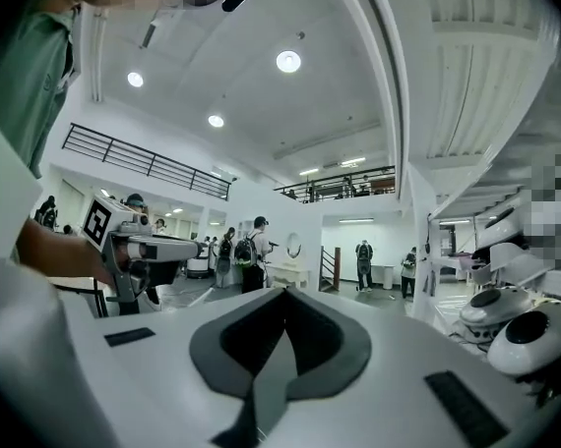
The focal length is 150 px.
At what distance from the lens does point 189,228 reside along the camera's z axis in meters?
6.67

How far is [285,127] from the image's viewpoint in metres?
5.18

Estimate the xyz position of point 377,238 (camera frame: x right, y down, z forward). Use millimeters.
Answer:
(3306, 525, 4527)

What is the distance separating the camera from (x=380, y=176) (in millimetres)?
4073

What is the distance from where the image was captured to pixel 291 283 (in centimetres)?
293.7

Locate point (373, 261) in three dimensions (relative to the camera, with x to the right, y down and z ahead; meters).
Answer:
(3.128, 1.322, 4.471)

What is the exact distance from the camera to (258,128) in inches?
205.90

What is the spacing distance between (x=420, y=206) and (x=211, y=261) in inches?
204.46

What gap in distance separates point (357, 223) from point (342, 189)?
1472 mm

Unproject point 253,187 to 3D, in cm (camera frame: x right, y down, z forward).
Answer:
(-87.6, -118.0, 464.9)

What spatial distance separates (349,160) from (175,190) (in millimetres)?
7765

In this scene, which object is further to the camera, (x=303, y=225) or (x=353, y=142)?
(x=353, y=142)

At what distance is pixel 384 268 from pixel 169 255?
207.81 inches

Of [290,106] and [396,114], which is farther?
[290,106]

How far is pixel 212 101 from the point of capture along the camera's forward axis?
12.502ft

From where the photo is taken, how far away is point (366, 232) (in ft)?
15.76

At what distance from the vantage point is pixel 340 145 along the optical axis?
19.644 ft

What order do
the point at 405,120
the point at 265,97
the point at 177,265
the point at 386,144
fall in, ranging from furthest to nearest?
1. the point at 386,144
2. the point at 265,97
3. the point at 405,120
4. the point at 177,265

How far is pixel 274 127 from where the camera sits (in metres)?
5.20

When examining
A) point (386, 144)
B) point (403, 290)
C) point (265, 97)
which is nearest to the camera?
point (403, 290)

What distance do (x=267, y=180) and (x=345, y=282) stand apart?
589.5 centimetres

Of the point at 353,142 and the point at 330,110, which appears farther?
the point at 353,142

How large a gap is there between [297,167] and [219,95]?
5.37 meters
